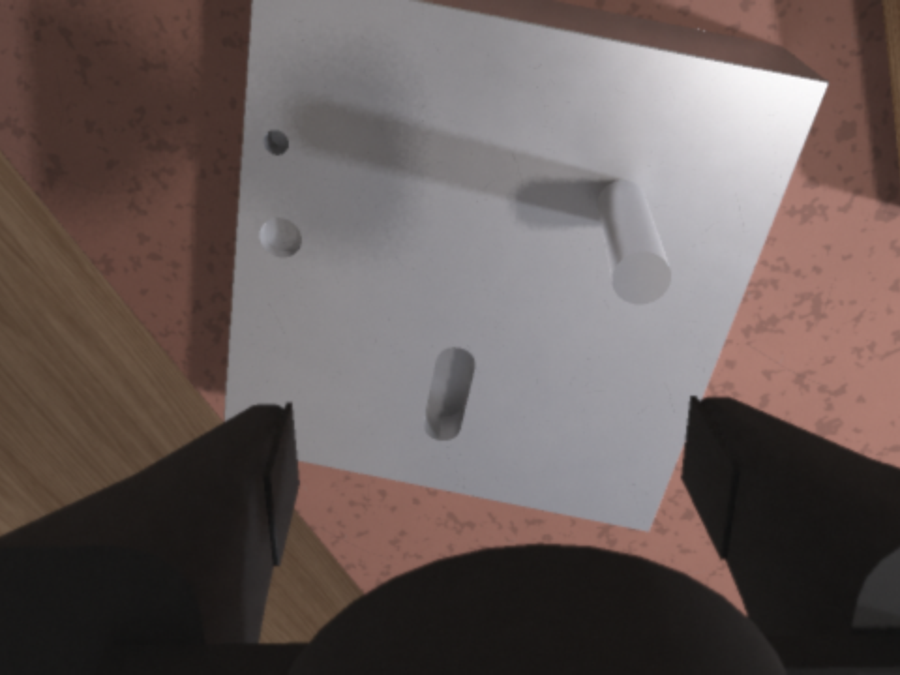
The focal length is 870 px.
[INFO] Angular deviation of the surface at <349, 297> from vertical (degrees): 90
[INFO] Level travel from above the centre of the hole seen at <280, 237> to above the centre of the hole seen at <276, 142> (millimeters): 34
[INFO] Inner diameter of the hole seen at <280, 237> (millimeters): 15
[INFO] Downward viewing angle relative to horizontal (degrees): 61
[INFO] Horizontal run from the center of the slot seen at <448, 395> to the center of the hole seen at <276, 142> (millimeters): 113
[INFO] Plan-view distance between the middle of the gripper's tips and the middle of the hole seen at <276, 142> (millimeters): 78
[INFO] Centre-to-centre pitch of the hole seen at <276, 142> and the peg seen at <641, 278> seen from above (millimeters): 117
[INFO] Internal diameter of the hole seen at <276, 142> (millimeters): 9
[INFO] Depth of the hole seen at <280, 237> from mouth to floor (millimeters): 6
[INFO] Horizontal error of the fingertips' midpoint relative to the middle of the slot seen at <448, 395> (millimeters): 88
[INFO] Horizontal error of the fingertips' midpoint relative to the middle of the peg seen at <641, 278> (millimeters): 39
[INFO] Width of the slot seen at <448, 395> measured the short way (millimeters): 15
